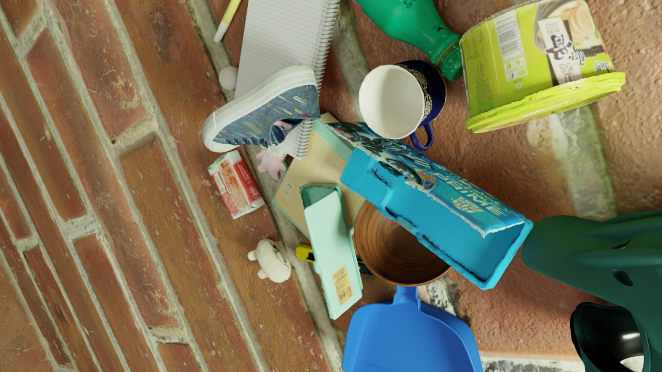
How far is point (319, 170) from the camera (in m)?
0.717
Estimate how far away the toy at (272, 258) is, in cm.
87.7
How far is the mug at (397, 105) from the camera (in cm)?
57.9
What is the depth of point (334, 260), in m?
0.662
